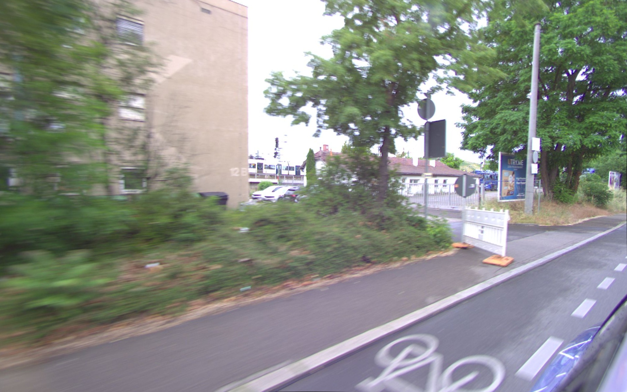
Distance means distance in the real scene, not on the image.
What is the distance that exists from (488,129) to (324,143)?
60.7ft

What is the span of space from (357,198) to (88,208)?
710 cm

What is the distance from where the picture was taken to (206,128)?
1578cm

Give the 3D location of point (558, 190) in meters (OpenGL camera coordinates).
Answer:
(15.85, 0.08, -20.64)

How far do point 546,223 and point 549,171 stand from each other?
7084 mm

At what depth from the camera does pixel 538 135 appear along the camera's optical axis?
56.4 feet

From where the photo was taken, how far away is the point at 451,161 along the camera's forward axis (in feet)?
189

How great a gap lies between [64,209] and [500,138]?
72.2ft

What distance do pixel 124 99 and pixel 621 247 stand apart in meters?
12.8

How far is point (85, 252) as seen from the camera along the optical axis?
4573mm

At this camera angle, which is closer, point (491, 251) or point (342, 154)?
point (491, 251)

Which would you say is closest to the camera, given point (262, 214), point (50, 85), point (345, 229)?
point (50, 85)

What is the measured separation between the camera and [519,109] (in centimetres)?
1924

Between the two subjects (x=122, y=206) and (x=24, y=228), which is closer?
(x=24, y=228)

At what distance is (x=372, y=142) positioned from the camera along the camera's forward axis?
9.93 m

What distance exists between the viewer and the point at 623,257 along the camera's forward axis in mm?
7847

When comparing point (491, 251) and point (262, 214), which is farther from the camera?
point (491, 251)

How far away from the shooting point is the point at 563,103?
1815 cm

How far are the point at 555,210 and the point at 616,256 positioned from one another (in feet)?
39.1

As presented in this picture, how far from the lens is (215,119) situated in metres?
16.1

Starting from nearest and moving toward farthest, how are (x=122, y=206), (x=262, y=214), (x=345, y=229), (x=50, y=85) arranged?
1. (x=50, y=85)
2. (x=122, y=206)
3. (x=262, y=214)
4. (x=345, y=229)

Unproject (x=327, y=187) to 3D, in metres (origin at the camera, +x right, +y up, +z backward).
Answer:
(0.59, 0.15, -10.79)

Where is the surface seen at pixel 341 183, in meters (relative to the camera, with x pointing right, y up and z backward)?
(1.10, 0.30, -11.07)
